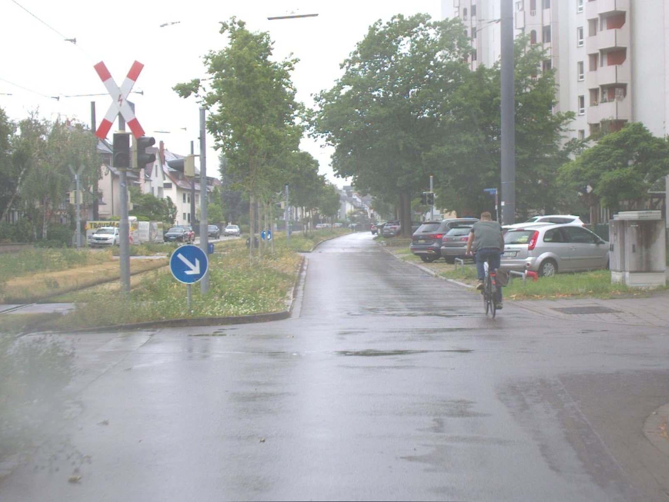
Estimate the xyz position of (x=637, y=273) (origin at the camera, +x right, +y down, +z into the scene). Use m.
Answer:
(6.44, 0.48, 30.43)

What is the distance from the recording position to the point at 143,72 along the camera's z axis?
74.5ft

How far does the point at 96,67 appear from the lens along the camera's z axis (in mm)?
22342

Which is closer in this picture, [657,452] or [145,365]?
[657,452]

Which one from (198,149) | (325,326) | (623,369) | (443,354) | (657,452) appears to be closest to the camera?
(657,452)

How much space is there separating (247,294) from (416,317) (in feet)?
9.58

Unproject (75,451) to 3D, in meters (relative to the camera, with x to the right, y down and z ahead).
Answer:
(-1.61, 1.24, 8.90)

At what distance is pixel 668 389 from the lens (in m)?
13.2

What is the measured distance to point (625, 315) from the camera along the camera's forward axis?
2347cm

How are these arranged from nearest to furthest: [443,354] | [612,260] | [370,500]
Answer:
[370,500]
[443,354]
[612,260]

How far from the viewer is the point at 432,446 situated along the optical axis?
32.4ft

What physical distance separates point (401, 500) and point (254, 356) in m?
14.6

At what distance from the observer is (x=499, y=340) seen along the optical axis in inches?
728

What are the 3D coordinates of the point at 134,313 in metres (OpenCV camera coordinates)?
(-2.98, 0.92, 21.38)

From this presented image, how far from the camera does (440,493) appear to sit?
328 inches

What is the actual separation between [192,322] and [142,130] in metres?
3.37

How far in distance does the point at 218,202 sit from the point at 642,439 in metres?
17.2

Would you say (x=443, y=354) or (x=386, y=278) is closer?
(x=443, y=354)

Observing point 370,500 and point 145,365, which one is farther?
point 145,365

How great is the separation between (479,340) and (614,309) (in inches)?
266

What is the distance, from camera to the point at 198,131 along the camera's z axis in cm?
2256

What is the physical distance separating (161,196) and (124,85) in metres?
1.96

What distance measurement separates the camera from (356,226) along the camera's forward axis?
22153 millimetres
